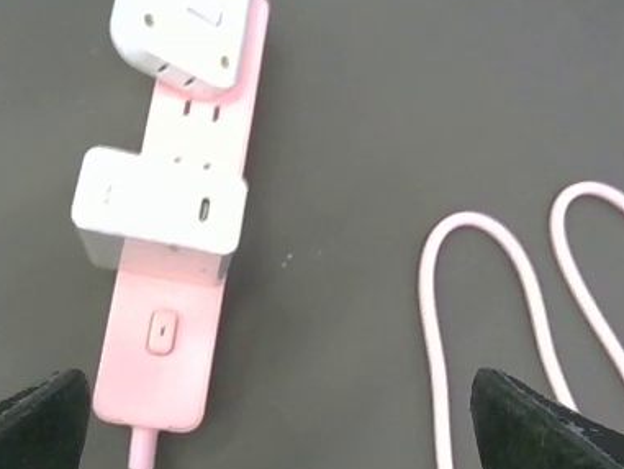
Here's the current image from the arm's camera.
> Along the viewing direction, how far away is the surface at (223, 461)?
0.273 meters.
> For this image, is the surface at (76, 435) less than 0.3 meters away from the camera?
Yes.
> depth check: the surface at (149, 451) beyond the surface at (551, 107)?
No.
